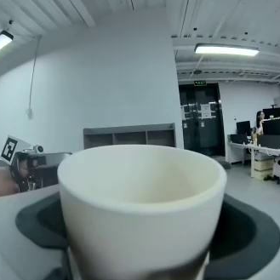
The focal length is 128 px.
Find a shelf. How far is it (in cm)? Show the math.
Position in the image: (128, 136)
Edge pixels: (83, 136), (174, 135)
Apparent size = sqrt((174 - 83)^2 + (136 - 135)^2) = 91 px
Actual size ≈ 90.1 cm
Distance = focal length * actual size / apparent size = 128 * 90.1 / 91 = 126.7 cm
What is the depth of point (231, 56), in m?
2.46
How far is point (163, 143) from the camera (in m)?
1.23
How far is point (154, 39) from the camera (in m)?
1.34
